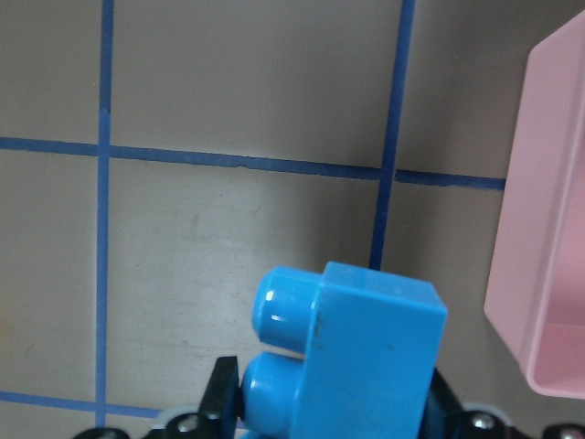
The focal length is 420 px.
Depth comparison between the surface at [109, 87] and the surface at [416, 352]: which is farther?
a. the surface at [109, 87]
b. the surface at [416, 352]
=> a.
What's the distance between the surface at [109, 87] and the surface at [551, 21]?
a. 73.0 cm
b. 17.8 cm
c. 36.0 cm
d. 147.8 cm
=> c.
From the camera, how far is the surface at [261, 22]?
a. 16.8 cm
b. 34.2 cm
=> b.
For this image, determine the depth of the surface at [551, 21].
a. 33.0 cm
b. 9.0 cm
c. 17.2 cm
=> a.
